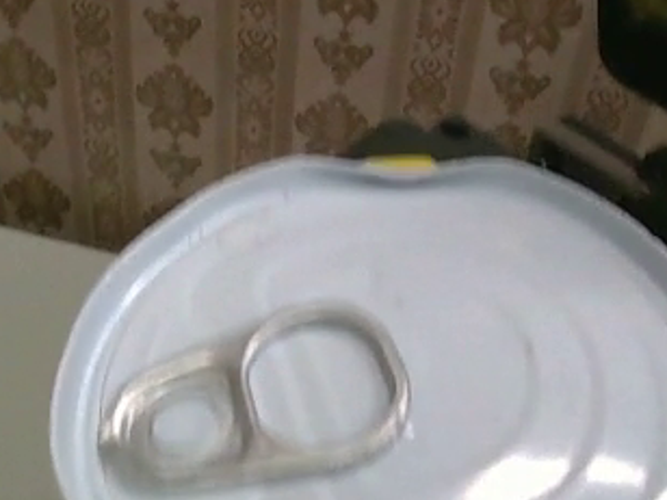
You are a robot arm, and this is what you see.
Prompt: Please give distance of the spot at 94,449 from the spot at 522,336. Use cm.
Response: approximately 5.0 centimetres

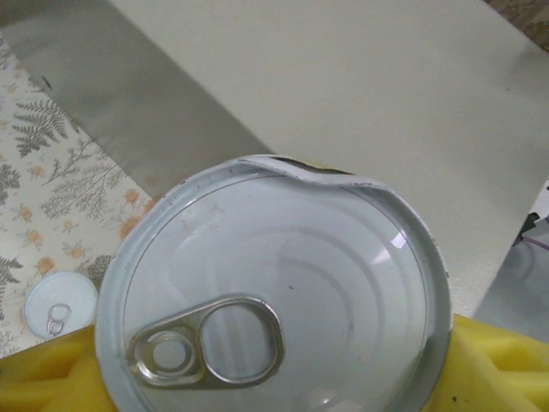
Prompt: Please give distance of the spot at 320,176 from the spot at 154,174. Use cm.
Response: approximately 33.2 centimetres

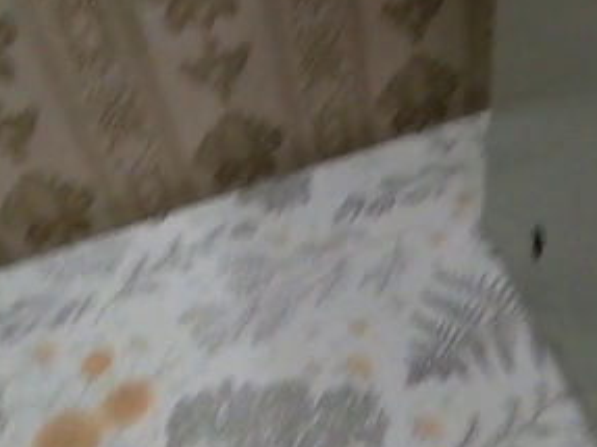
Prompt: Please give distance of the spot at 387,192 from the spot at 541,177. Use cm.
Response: approximately 18.1 centimetres

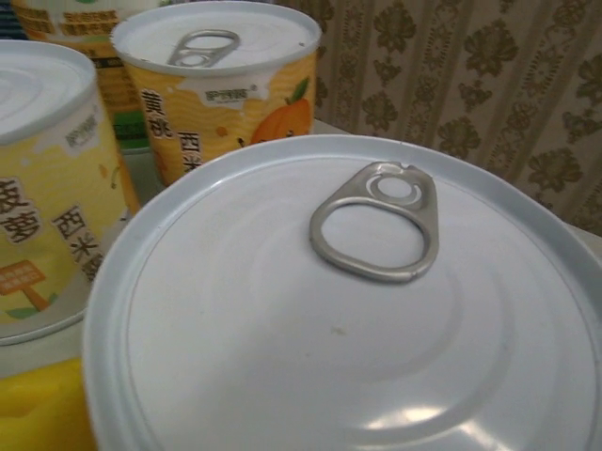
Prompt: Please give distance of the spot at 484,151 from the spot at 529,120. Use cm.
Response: approximately 7.6 centimetres

